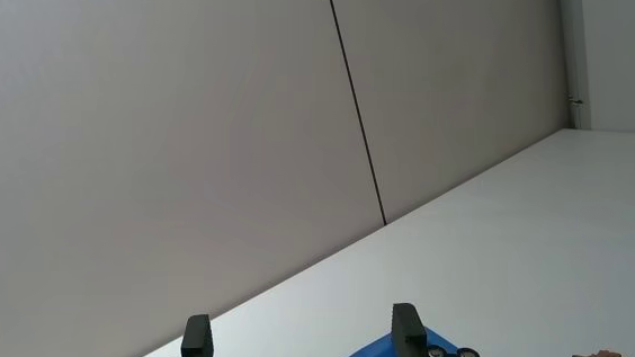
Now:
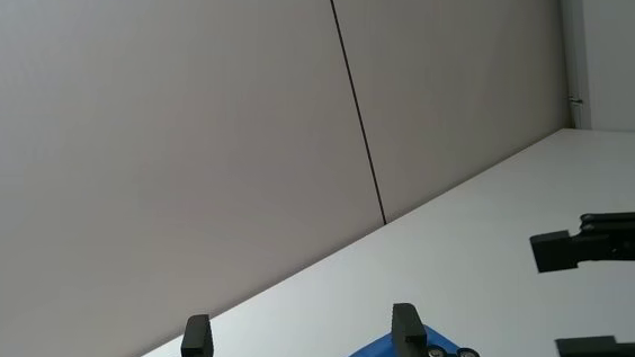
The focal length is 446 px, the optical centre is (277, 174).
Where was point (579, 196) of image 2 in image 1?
[579, 196]
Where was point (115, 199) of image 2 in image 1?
[116, 200]
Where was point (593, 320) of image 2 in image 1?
[593, 320]
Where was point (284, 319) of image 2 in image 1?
[284, 319]
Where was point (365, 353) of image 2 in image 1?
[364, 353]
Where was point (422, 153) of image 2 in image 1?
[423, 154]
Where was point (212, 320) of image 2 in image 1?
[212, 320]
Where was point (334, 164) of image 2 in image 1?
[335, 165]
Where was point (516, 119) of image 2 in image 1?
[516, 120]
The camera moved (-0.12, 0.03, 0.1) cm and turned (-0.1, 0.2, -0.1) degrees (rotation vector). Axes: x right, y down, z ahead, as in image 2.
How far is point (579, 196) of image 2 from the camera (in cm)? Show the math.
In image 1: (579, 196)
Lens distortion: small
With the camera's turn undone = (579, 196) rotated by (0.1, -0.2, 0.1) degrees = (577, 196)
Parallax in x = 577 - 579 = -2 px, too small to triangulate
Estimated depth ~ 57.2 cm
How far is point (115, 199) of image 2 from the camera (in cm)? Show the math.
In image 1: (116, 200)
Lens distortion: small
With the camera's turn undone = (116, 200) rotated by (0.1, -0.2, 0.1) degrees = (114, 199)
Parallax in x = 114 - 115 = -1 px, too small to triangulate
Estimated depth ~ 48.2 cm
